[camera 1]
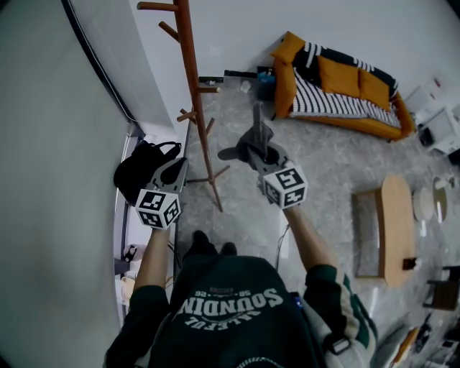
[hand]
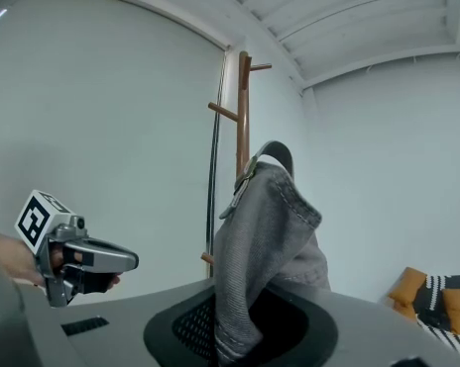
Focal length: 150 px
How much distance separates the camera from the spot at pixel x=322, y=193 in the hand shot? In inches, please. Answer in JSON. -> {"result_in": 50.3}
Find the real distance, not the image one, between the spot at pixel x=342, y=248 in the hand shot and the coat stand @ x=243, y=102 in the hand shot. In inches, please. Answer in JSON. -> {"result_in": 55.6}
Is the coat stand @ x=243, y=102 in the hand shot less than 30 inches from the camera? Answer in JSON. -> {"result": true}
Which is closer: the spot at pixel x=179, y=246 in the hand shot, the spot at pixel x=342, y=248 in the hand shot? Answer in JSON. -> {"result": "spot at pixel x=179, y=246 in the hand shot"}
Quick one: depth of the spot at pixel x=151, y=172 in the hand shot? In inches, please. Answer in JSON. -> {"result_in": 27.2}
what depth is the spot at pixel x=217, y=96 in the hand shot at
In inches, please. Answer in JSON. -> {"result_in": 39.2}
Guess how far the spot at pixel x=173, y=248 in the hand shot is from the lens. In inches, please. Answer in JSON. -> {"result_in": 27.8}
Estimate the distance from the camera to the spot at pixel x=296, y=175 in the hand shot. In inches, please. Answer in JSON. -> {"result_in": 43.8}
